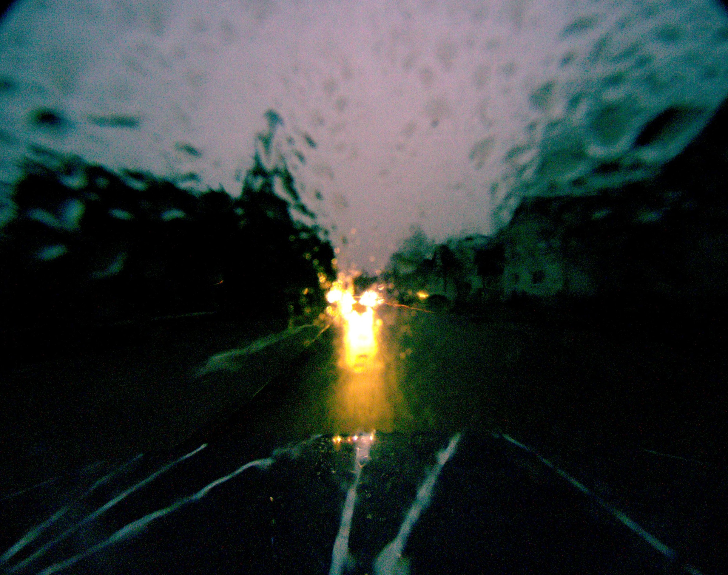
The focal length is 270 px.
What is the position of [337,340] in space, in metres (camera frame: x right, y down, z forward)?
(-0.96, 1.90, 9.63)

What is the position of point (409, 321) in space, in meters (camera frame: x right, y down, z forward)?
(2.75, 2.05, 16.50)

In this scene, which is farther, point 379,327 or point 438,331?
point 379,327

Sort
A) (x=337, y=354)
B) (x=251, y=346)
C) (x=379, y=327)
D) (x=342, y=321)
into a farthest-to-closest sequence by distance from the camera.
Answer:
(x=342, y=321) > (x=379, y=327) > (x=251, y=346) > (x=337, y=354)

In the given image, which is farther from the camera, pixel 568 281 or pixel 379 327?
pixel 568 281

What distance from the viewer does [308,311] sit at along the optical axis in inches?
804

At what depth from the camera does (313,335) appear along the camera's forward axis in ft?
35.2

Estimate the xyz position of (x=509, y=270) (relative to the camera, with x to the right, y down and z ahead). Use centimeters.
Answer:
(1487, -166, 2766)

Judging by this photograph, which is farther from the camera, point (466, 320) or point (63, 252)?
point (466, 320)

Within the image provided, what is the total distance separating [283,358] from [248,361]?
2.91ft

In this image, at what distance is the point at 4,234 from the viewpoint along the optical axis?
509 inches

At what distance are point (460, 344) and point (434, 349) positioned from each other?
1493 mm

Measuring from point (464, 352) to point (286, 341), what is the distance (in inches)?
227

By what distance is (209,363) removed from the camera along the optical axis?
6.39 m

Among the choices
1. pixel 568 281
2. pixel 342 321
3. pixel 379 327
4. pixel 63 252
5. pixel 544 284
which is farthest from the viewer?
pixel 544 284

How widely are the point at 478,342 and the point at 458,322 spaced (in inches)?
277

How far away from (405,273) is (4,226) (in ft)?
129

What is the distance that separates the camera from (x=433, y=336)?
35.6ft

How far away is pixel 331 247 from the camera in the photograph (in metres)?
22.1

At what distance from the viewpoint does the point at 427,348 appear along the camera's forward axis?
829cm

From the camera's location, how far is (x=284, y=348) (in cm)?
824

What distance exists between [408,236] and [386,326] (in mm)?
30338

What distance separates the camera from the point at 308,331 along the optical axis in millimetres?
11544
